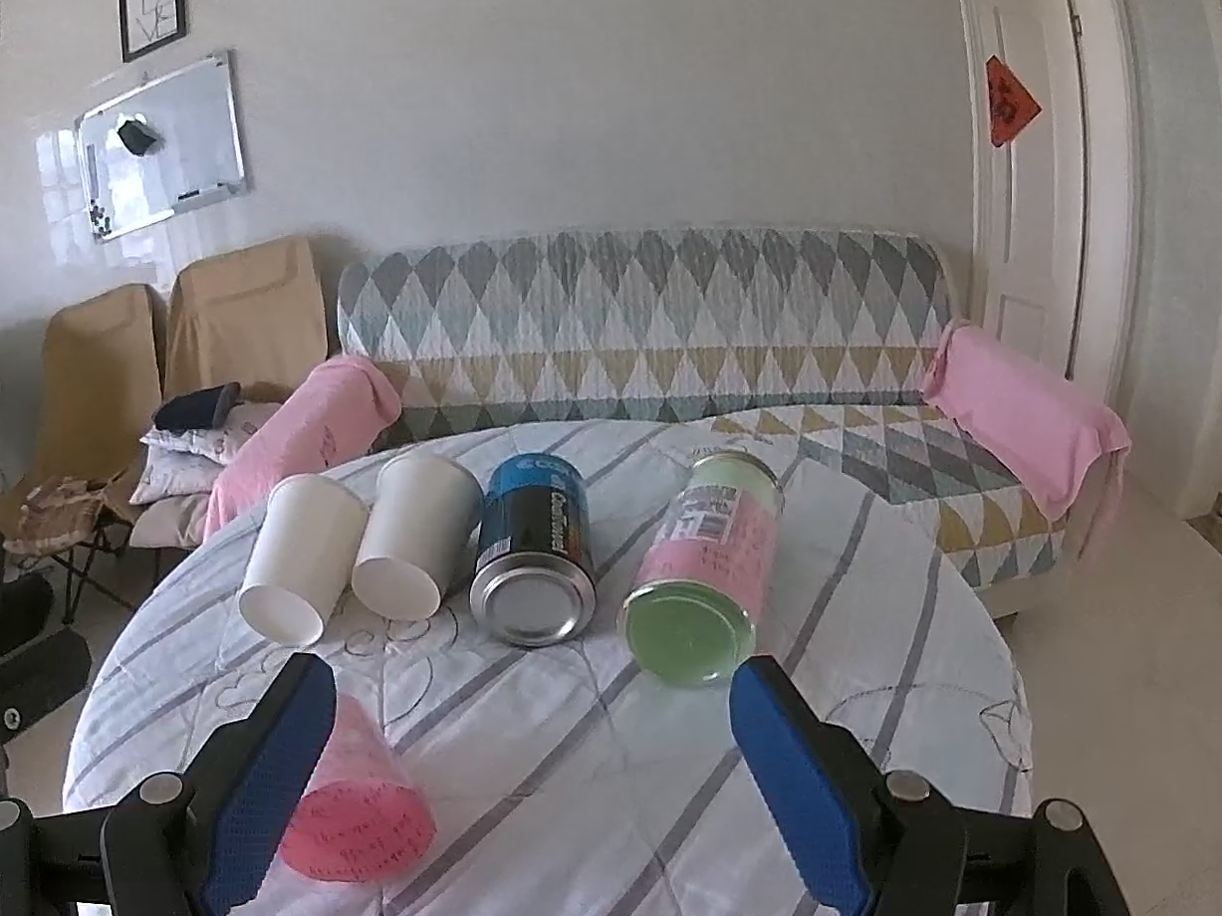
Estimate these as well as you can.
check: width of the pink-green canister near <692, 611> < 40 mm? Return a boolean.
false
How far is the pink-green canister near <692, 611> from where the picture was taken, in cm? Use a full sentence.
The pink-green canister near <692, 611> sits 25.7 cm from the camera.
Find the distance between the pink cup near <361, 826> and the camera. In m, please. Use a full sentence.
The camera is separated from the pink cup near <361, 826> by 0.192 m.
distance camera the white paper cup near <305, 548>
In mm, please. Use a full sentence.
The depth of the white paper cup near <305, 548> is 328 mm.
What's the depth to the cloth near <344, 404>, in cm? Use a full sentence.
The cloth near <344, 404> sits 119.3 cm from the camera.
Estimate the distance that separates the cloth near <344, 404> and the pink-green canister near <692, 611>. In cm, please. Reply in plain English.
Straight-line distance, the cloth near <344, 404> to the pink-green canister near <692, 611>: 106.7 cm.
